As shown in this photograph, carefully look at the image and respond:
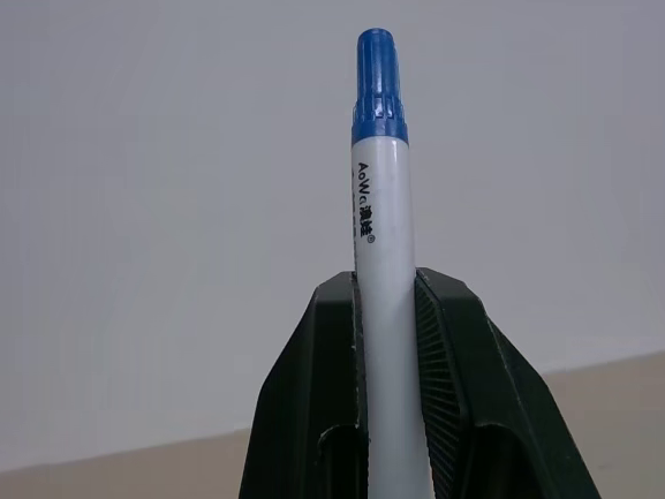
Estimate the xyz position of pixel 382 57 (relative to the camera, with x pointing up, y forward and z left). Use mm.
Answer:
(44, 104, -11)

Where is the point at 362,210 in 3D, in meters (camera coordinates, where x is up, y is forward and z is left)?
(0.008, 0.097, -0.006)

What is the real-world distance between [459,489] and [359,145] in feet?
0.224

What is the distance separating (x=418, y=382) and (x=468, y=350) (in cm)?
2.2

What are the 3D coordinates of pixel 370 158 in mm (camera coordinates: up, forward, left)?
(19, 97, -8)

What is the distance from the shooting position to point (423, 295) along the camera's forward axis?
82 mm

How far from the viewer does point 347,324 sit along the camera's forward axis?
69 mm

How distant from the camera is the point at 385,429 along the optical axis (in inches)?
3.26

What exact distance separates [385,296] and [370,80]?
0.050 m

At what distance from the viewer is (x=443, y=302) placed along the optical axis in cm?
7.4

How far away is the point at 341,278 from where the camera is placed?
93 millimetres

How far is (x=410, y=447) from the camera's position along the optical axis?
0.270 ft

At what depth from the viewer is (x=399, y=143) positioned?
98 mm

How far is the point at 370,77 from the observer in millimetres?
103

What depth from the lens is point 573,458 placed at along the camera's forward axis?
57mm
